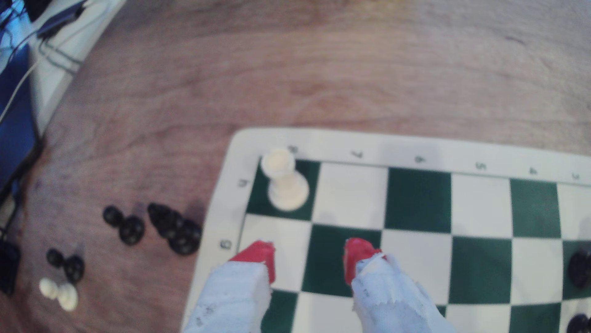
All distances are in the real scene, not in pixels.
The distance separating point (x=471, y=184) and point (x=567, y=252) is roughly 7.8 centimeters.
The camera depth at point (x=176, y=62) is 27.6 centimeters.
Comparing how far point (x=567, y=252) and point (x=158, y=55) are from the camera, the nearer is point (x=567, y=252).
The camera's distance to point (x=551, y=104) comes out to 21.8 centimeters.
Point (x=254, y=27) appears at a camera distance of 28.3 centimeters.
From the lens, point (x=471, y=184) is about 19.7 centimeters away.
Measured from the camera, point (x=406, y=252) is 18.3 centimeters away.
